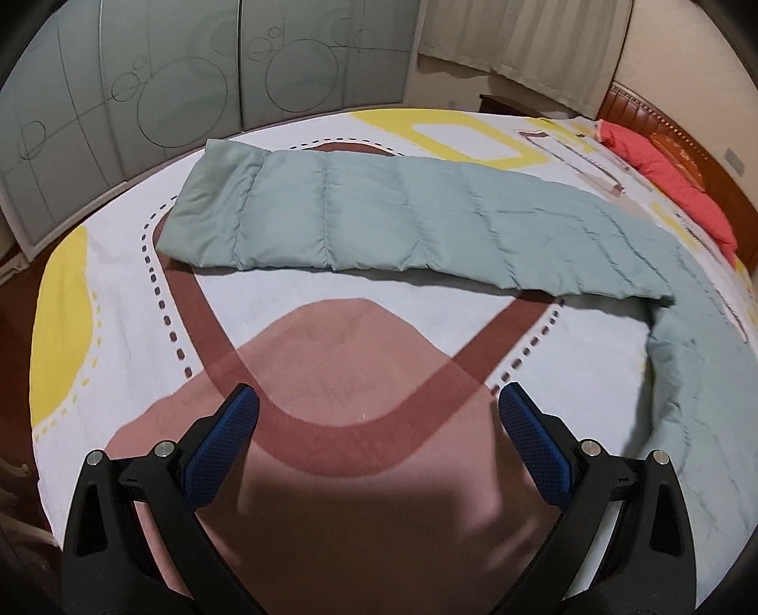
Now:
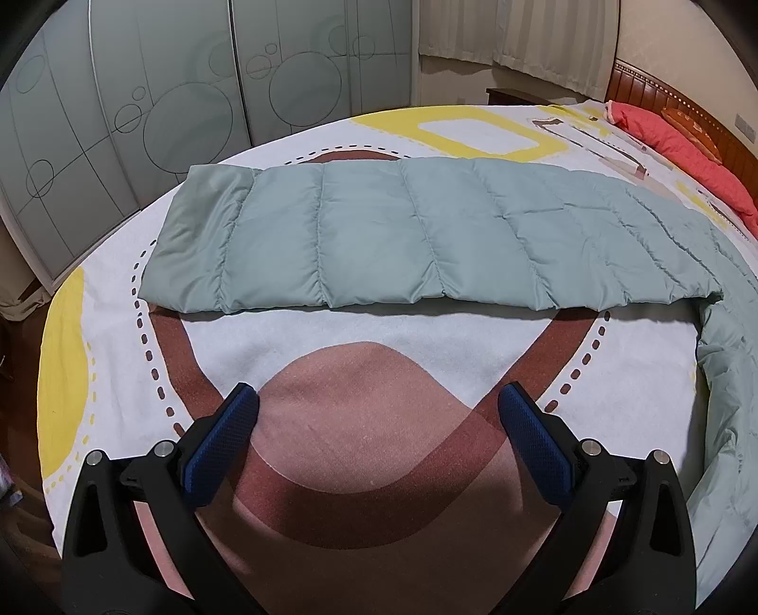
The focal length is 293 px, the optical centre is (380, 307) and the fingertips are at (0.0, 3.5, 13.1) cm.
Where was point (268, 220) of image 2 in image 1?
[281, 194]
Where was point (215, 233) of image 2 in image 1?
[230, 201]
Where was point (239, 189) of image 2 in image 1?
[253, 166]
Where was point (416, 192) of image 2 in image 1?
[408, 185]
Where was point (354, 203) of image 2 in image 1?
[355, 188]
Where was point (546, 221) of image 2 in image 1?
[516, 221]
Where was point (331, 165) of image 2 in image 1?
[335, 155]
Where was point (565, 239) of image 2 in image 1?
[531, 237]
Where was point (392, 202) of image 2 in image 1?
[387, 191]
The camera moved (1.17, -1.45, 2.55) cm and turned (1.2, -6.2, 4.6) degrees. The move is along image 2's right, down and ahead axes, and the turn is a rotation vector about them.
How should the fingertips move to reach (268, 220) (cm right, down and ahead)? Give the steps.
In image 1: (281, 194)
Lens distortion: too large to triangulate
Depth: about 14.9 cm
Right of the camera: about -6.2 cm
Down from the camera: about -4.8 cm
Offset = (right, down, depth) - fingertips = (-6.2, -4.8, 14.9) - (0.0, 3.5, 13.1) = (-6.2, -8.3, 1.8) cm
Between the fingers? no
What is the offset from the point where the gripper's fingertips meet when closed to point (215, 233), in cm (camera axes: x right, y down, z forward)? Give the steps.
In image 1: (230, 201)
Lens distortion: large, but it mostly cancels out here
With the camera's turn undone = (230, 201) rotated by (-1.2, 6.2, -4.6) degrees = (262, 223)
Shift in x = 262 - 215 = 47 px
Pixels from centre = 262 - 380 = -118 px
Depth = (focal length * move right - pixels from centre * move ahead) / shift = (293 * 1.17 - (-118) * 2.55) / 47 = (342.81 - (-300.9)) / 47 = 643.71 / 47 = 13.7 cm
Right of the camera: about -8.9 cm
Down from the camera: about -4.0 cm
Offset = (right, down, depth) - fingertips = (-8.9, -4.0, 13.7) - (0.0, 3.5, 13.1) = (-8.9, -7.5, 0.6) cm
Between the fingers? no
